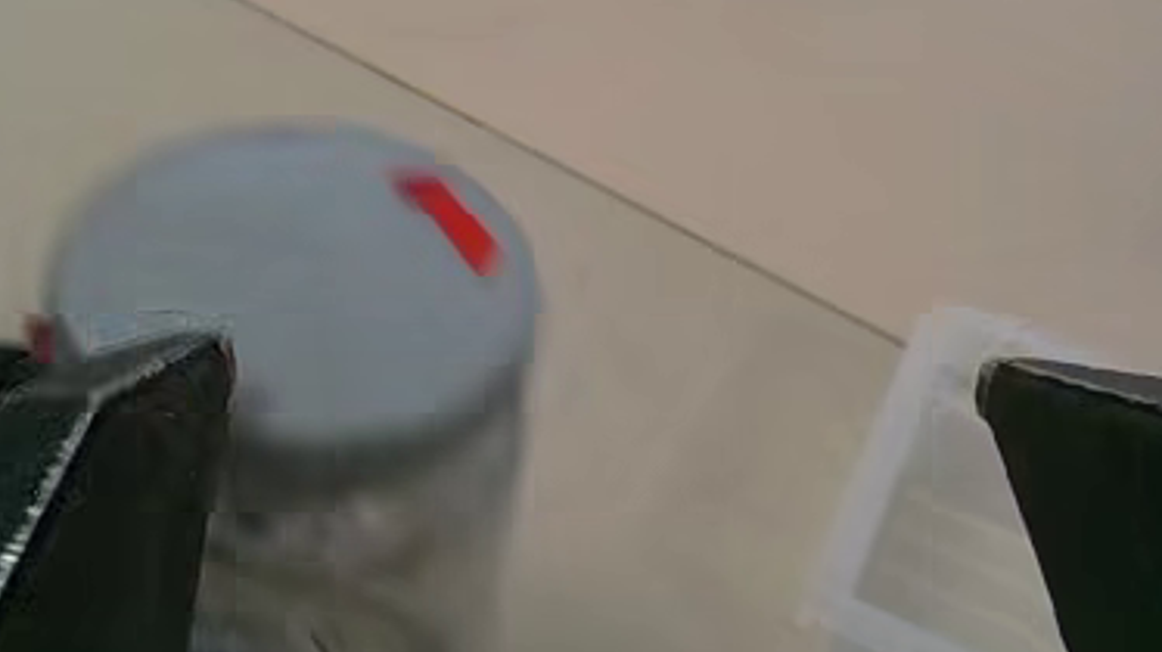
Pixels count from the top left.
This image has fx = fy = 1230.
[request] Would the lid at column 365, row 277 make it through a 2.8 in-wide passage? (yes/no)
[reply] Yes.
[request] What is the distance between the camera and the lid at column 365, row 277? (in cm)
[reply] Roughly 12.5 cm.
